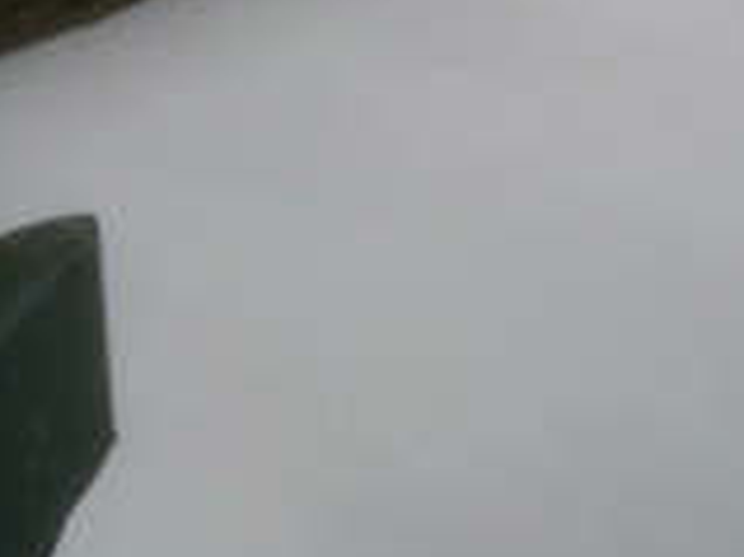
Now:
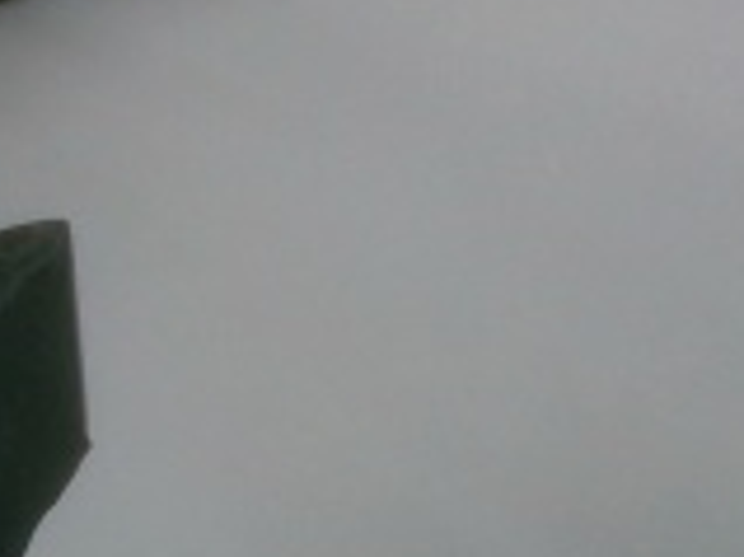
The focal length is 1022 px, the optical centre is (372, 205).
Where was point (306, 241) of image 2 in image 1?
[245, 332]
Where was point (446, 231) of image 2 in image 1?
[386, 323]
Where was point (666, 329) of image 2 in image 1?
[598, 434]
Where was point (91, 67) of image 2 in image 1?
[51, 140]
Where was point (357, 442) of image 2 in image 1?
out of view
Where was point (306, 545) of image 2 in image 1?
out of view
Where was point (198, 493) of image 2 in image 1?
out of view
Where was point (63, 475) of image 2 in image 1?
on the gripper
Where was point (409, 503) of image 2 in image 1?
out of view
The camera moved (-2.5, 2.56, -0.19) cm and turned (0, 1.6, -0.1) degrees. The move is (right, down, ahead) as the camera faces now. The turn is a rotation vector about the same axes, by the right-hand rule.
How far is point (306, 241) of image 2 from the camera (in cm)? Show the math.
In image 1: (245, 332)
Lens distortion: small
Corrected for the turn = (245, 332) rotated by (0, -1.6, 0.1) degrees = (216, 332)
Shift in y = 332 - 241 = 91 px
Pixels from centre = 332 - 205 = 127 px
Depth = (focal length * move down - pixels from centre * move ahead) / shift = (1022 * 2.56 - 127 * (-0.19)) / 91 = (2616.32 - (-24.13)) / 91 = 2640.45 / 91 = 29.0 cm
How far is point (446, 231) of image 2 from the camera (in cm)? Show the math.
In image 1: (386, 323)
Lens distortion: small
Corrected for the turn = (386, 323) rotated by (0, -1.6, 0.1) degrees = (357, 323)
Shift in y = 323 - 231 = 92 px
Pixels from centre = 323 - 205 = 118 px
Depth = (focal length * move down - pixels from centre * move ahead) / shift = (1022 * 2.56 - 118 * (-0.19)) / 92 = (2616.32 - (-22.42)) / 92 = 2638.74 / 92 = 28.7 cm
